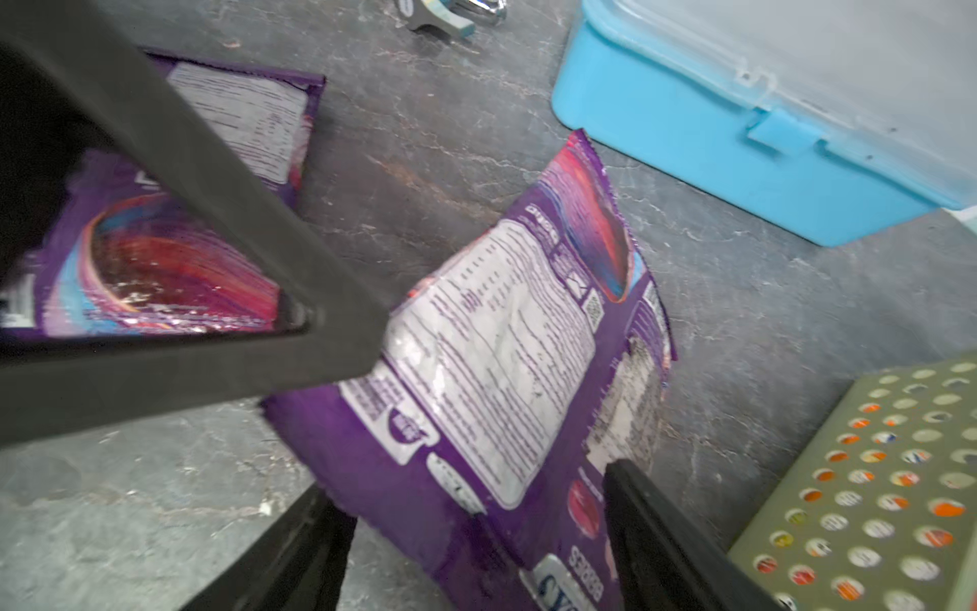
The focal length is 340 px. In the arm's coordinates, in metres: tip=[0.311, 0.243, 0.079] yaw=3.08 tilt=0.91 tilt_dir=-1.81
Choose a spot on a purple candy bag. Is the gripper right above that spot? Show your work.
Purple candy bag: pixel (463, 446)
Spot straight below the gripper: (483, 490)
Error right in the image: about -0.008 m
Error up in the image: about 0.011 m
Image right, in the arm's axes = (cos(yaw), sin(yaw)) = (cos(3.08), sin(3.08)) = (-0.998, 0.062)
Image up, in the arm's axes = (-sin(yaw), cos(yaw)) = (-0.062, -0.998)
Move = error right * image right + error up * image up = -0.008 * (-0.998, 0.062) + 0.011 * (-0.062, -0.998) = (0.007, -0.011) m
Target = tip + move = (0.311, 0.243) + (0.007, -0.011) = (0.318, 0.232) m
Length of the move = sqrt(0.007^2 + (-0.011)^2) = 0.013 m
Lined up (within 0.02 m)? 0.013 < 0.02, so yes
